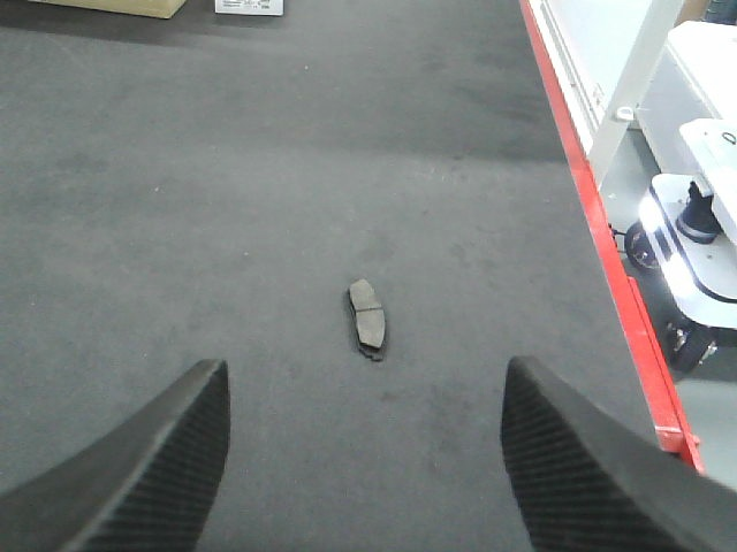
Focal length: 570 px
> What is the depth value of the spot at (390, 132)?
Its depth is about 91.7 cm.
> Distance of the spot at (439, 465) relative to the spot at (636, 376)?
I get 24.4 cm.
> Please compare the spot at (136, 477) and the spot at (636, 376) and say which is nearer to the camera.
It looks like the spot at (136, 477) is nearer.
> Please tell me the depth of the spot at (420, 484) as seen from the camera.
Approximately 51.6 cm.
> Is distance camera to the spot at (215, 217) smaller than 180 cm? Yes or no?
Yes
> What is the true 3D distance from the spot at (584, 137) to the spot at (390, 132)?
roughly 32.3 cm
> Tell me if the spot at (584, 137) is beyond 200 cm from the camera. Yes or no?
No
